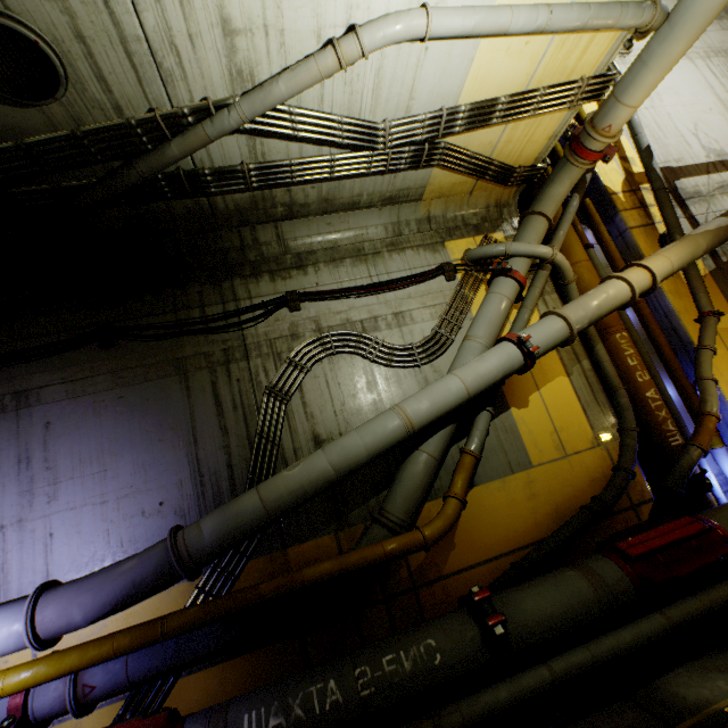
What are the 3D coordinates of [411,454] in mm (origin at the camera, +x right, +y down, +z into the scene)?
(680, 1302, 5242)

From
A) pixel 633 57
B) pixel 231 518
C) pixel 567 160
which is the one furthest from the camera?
pixel 633 57

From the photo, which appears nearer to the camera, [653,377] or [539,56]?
[539,56]

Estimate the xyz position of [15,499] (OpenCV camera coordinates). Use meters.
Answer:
(-4.79, 1.87, 5.00)

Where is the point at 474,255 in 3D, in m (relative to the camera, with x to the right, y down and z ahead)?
(2.04, -2.00, 6.71)

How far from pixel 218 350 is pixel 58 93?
11.5 ft

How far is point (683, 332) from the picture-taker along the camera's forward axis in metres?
7.39

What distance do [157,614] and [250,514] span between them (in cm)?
219

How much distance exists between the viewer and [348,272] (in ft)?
22.2

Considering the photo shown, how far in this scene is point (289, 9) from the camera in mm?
3654

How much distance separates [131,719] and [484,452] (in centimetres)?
547

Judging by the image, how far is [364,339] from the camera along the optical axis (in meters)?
6.30

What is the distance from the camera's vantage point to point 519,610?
4.27 meters

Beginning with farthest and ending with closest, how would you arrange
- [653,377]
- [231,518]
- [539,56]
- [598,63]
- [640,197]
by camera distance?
[640,197]
[653,377]
[598,63]
[539,56]
[231,518]

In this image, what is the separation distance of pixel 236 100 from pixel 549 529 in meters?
7.35

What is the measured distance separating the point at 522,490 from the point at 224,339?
5490mm

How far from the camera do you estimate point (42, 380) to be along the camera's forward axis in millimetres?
5523

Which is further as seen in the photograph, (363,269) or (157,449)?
(363,269)

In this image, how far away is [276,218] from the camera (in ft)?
20.9

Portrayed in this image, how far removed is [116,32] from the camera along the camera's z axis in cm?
345

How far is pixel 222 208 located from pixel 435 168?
3.63 m

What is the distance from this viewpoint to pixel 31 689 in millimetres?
3891

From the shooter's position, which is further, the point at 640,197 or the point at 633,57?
the point at 633,57
